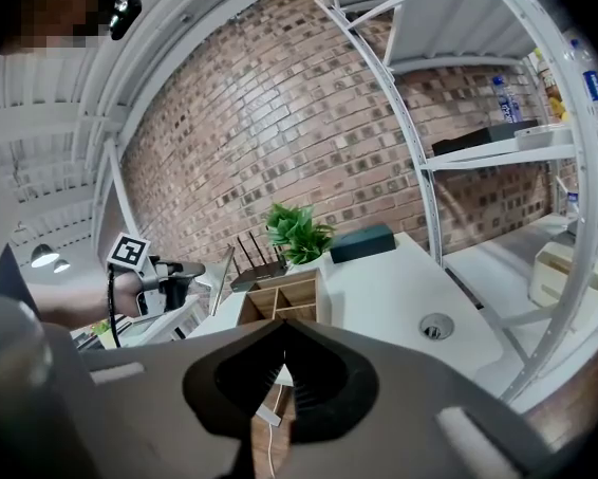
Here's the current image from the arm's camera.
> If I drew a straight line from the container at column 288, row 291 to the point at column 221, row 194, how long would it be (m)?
It's about 0.743 m.
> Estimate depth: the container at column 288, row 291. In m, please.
That's 0.354 m.
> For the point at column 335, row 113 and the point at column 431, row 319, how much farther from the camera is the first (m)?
By about 0.332 m.
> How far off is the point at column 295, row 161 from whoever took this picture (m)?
Estimated at 0.676 m.
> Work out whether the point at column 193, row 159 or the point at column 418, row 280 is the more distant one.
The point at column 193, row 159 is farther.
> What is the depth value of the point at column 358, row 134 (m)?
Around 0.568 m.
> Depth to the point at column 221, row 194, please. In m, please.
About 0.836 m.
